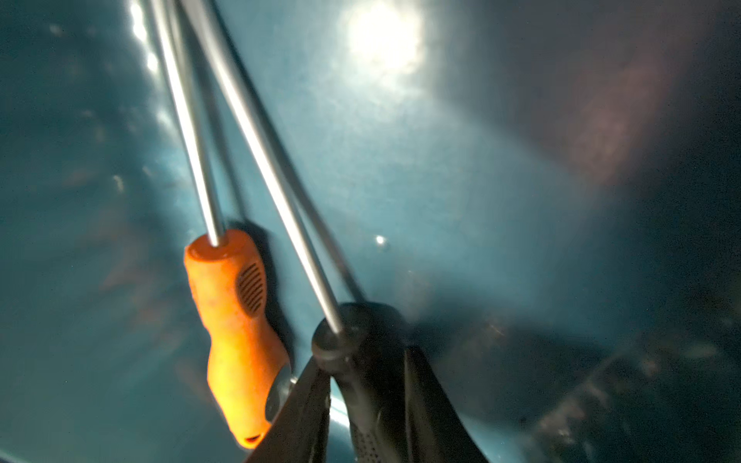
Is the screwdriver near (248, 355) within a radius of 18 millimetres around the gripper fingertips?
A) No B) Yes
A)
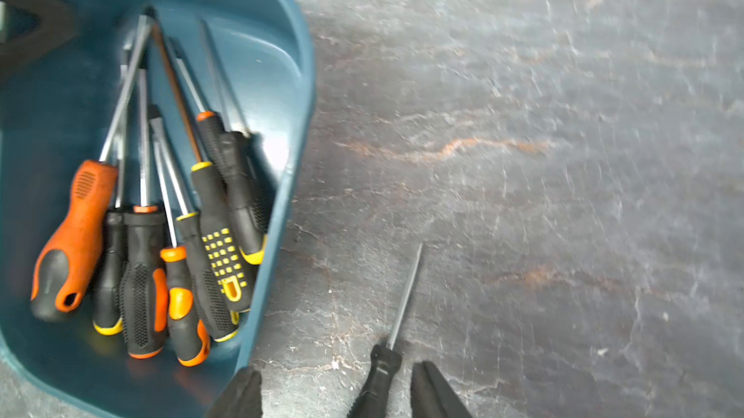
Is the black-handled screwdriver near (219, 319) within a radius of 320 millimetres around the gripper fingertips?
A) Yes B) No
A)
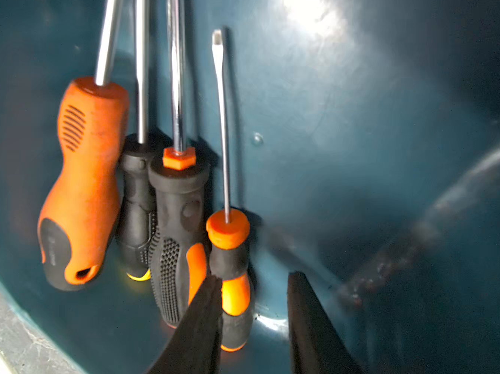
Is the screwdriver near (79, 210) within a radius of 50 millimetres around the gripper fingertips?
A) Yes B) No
B)
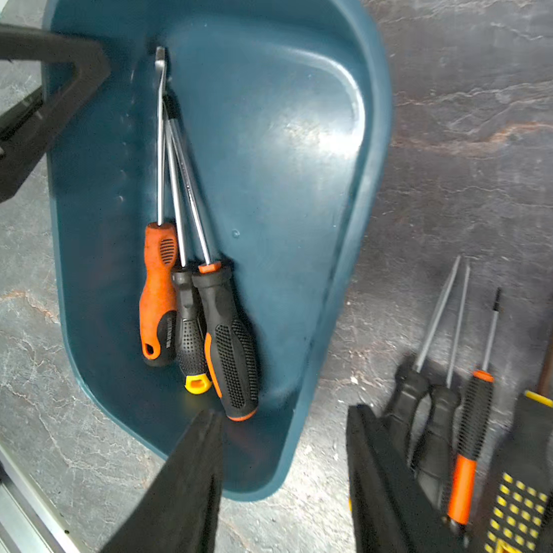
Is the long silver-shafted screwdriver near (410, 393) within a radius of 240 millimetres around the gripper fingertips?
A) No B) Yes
B)
